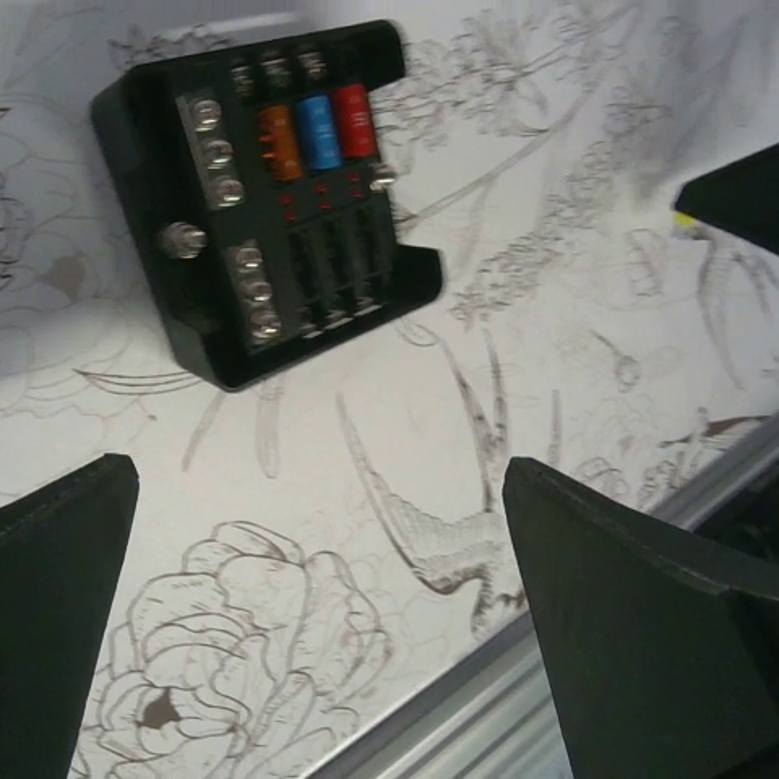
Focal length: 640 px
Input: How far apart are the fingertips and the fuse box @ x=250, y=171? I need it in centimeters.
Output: About 8.5 centimeters from the fuse box @ x=250, y=171.
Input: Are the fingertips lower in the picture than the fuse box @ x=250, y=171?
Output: Yes.
